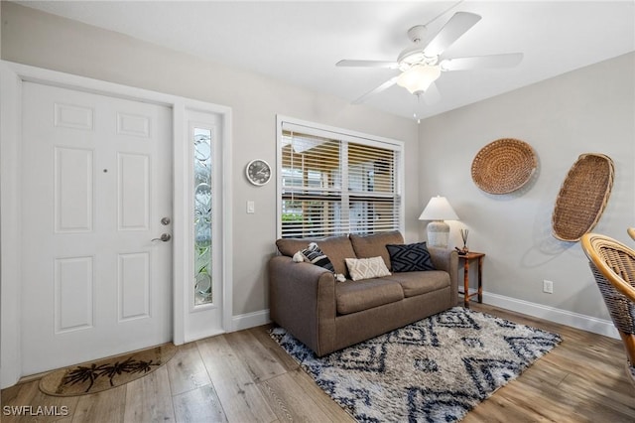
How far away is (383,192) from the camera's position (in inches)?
151

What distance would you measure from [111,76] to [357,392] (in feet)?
9.34

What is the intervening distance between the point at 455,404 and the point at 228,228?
6.92ft

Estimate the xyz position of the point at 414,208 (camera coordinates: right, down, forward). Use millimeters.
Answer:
(1470, -53, 4133)

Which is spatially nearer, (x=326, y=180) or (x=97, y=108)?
(x=97, y=108)

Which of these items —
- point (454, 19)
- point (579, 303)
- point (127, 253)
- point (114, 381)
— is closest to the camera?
point (454, 19)

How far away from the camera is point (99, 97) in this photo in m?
2.08

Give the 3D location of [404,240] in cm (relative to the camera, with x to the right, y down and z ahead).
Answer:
(125, 42, 391)

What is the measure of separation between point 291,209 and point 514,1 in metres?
2.42

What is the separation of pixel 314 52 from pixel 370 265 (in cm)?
208

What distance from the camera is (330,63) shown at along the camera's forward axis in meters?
2.54

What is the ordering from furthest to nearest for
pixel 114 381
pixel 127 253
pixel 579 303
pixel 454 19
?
pixel 579 303, pixel 127 253, pixel 114 381, pixel 454 19

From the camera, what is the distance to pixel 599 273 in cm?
122

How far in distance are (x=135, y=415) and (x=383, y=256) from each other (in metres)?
2.50

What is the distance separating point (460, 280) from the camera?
3602 millimetres

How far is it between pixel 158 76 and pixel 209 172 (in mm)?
866

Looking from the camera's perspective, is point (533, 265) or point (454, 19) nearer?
point (454, 19)

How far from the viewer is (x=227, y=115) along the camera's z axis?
8.34ft

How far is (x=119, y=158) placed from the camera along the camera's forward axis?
7.06ft

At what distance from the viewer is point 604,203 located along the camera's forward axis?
7.95 ft

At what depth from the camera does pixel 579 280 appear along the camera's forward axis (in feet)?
8.56

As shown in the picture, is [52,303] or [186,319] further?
[186,319]

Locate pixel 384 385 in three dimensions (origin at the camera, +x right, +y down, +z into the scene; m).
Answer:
(0.43, 1.11, 1.73)
